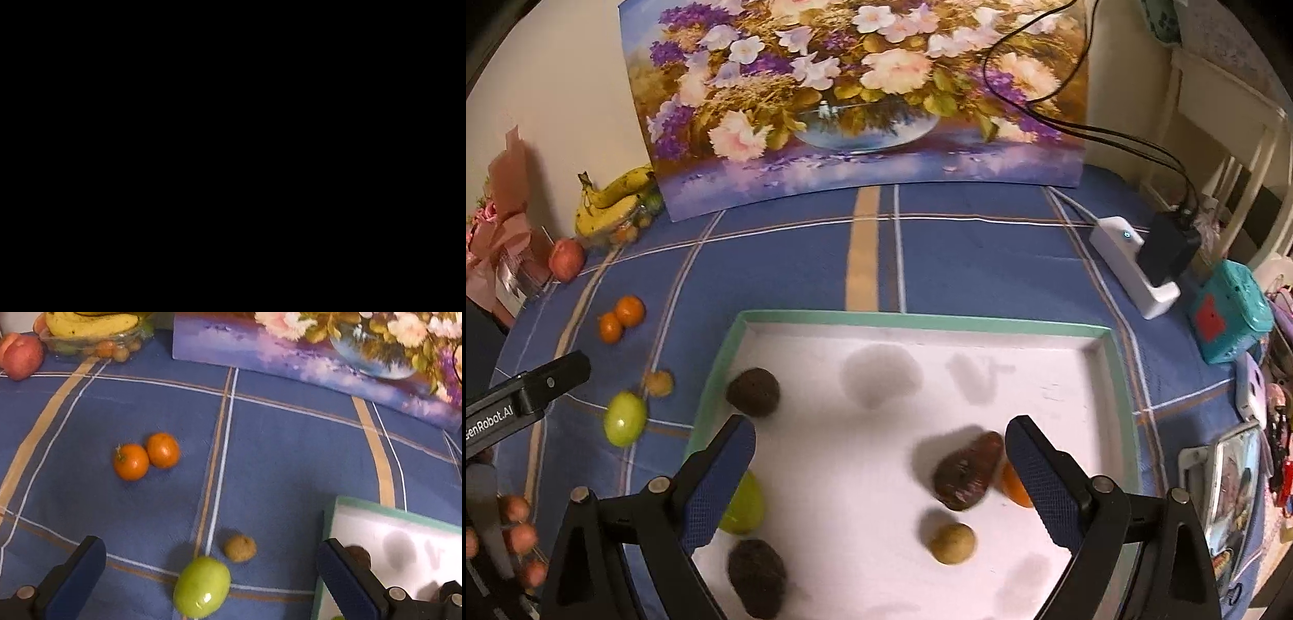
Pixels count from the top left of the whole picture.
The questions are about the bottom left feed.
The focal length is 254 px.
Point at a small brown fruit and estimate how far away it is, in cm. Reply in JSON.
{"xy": [241, 548], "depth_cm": 19.8}
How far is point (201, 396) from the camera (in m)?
0.315
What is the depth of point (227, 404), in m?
0.309
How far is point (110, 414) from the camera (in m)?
0.288
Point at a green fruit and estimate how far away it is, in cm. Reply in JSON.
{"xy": [202, 587], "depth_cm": 16.6}
